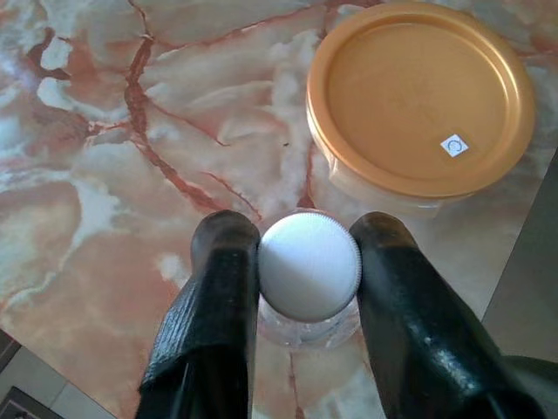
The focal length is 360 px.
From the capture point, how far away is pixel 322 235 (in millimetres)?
87

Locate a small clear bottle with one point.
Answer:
(309, 268)

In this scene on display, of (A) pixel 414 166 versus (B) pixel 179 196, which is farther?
(B) pixel 179 196

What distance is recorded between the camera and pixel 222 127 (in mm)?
226

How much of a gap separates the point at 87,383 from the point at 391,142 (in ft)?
0.652

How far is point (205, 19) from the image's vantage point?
0.251 m

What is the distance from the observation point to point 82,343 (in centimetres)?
18.9

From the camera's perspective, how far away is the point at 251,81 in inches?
9.27

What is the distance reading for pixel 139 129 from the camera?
0.741 ft

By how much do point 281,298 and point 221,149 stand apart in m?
0.154

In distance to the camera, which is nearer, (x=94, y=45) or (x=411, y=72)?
(x=411, y=72)

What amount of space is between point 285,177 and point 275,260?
134 millimetres

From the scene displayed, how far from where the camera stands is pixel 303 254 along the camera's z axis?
0.281ft

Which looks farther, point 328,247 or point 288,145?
point 288,145

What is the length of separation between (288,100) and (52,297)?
0.600 ft

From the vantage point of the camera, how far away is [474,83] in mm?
180

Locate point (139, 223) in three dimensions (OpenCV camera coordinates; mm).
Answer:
(-84, 9, 208)

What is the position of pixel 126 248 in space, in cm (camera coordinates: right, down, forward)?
(-9.0, 2.4, 20.4)
